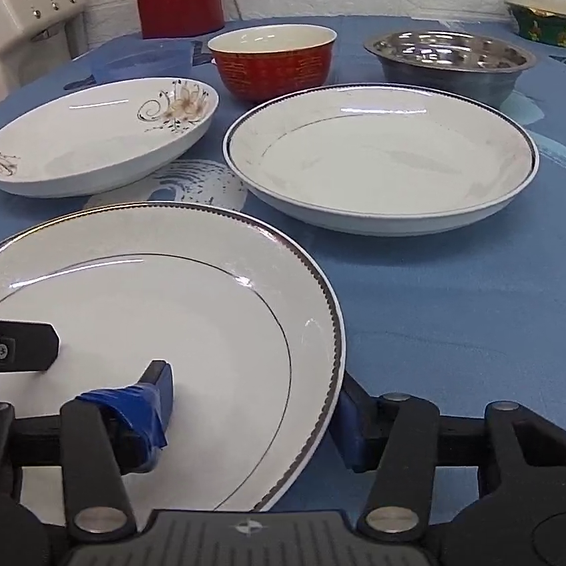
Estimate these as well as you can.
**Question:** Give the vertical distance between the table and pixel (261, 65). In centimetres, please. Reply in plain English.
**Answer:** It's 4.3 centimeters up.

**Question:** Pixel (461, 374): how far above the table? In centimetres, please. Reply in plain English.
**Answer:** It's 0.0 centimeters up.

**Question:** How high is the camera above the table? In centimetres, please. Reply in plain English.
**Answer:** It's 14.1 centimeters up.

